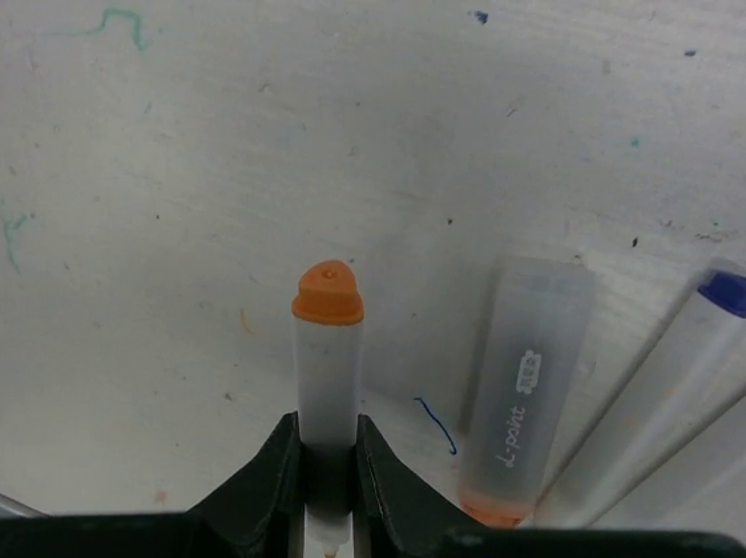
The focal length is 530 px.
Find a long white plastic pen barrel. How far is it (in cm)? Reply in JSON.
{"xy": [622, 448], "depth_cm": 14.6}
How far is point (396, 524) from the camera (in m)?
0.074
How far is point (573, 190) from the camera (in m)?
0.129
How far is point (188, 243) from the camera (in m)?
0.169
